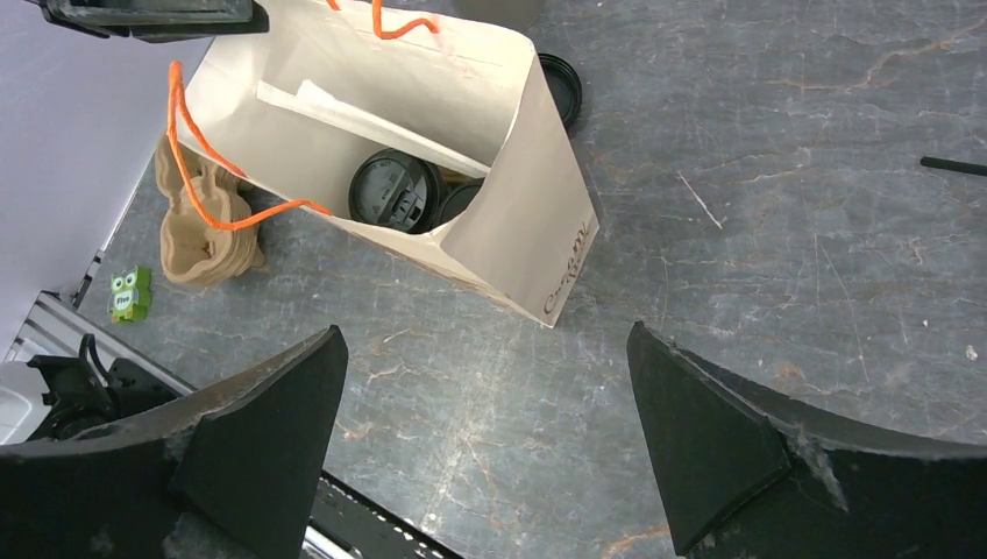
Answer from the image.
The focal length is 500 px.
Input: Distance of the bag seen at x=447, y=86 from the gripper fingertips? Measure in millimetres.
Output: 246 mm
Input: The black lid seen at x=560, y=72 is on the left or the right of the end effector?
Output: Right
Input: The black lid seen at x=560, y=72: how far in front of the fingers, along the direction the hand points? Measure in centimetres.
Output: 42 cm
